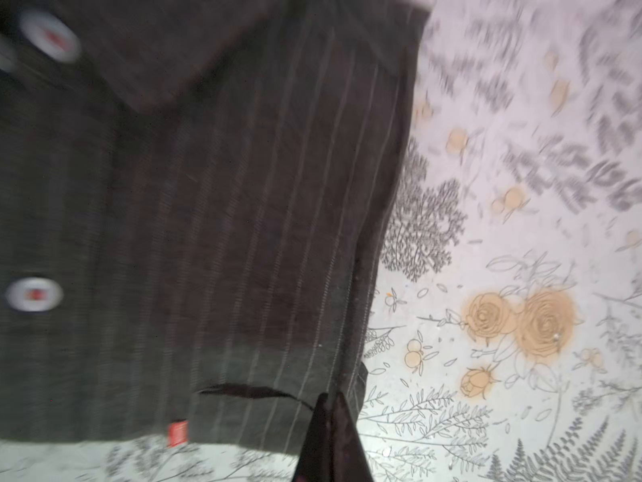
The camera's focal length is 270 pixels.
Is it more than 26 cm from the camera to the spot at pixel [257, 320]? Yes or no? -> no
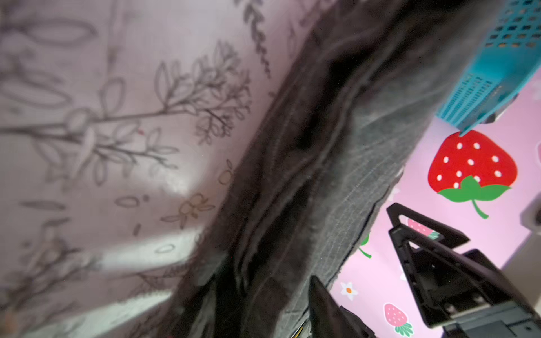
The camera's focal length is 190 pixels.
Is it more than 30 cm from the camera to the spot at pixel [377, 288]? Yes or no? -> yes
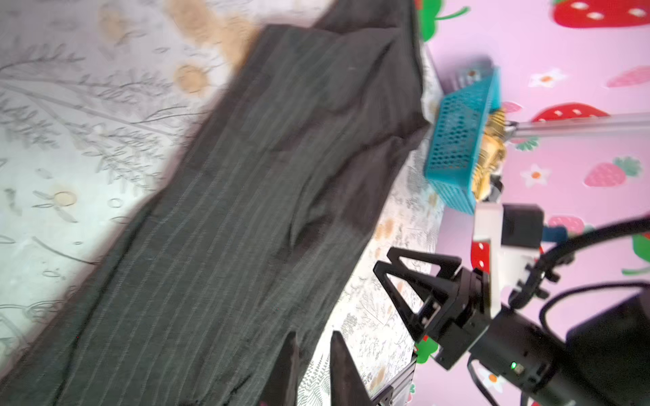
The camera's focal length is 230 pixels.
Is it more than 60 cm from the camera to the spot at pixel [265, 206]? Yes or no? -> no
